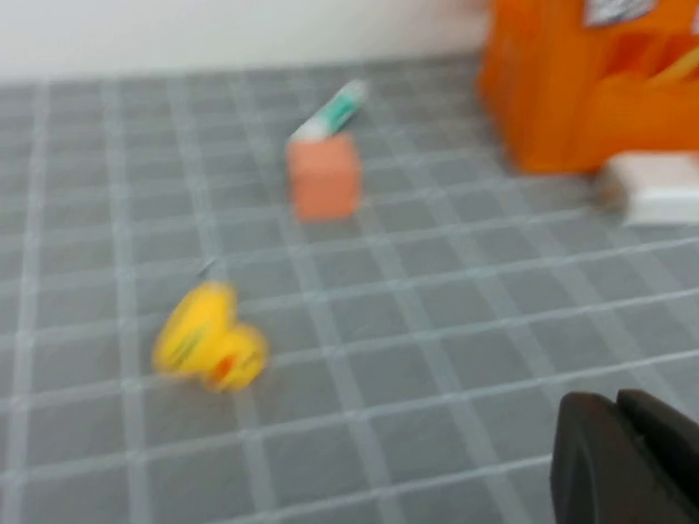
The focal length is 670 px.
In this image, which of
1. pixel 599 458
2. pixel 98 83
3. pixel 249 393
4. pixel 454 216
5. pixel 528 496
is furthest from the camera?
pixel 98 83

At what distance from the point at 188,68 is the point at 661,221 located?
39.4 centimetres

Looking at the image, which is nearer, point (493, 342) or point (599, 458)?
point (599, 458)

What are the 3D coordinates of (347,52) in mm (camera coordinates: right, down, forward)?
(-2, -187, 606)

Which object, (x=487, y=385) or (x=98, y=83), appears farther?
(x=98, y=83)

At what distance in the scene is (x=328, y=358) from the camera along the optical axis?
1.122 feet

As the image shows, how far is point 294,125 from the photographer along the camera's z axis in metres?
0.518

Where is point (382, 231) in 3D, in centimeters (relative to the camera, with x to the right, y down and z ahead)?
(2.1, -1.9, 42.2)

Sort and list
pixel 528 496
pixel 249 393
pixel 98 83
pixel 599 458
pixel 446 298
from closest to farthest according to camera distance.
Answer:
1. pixel 599 458
2. pixel 528 496
3. pixel 249 393
4. pixel 446 298
5. pixel 98 83

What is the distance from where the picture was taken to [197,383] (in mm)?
328

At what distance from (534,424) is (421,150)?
24.2cm

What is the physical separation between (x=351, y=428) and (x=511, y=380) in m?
0.084

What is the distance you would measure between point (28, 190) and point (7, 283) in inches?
3.60

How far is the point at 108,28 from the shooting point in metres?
0.551

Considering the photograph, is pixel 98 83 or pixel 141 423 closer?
pixel 141 423

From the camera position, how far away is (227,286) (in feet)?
1.254

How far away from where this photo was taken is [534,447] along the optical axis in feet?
1.001

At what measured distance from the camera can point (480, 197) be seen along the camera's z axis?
45.1 centimetres

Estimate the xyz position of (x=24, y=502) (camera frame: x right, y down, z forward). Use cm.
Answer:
(-13.5, 10.0, 28.1)

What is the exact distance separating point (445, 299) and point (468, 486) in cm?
11.4

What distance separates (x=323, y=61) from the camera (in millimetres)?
603

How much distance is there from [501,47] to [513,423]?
307 millimetres

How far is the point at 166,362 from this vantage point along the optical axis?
0.308 meters
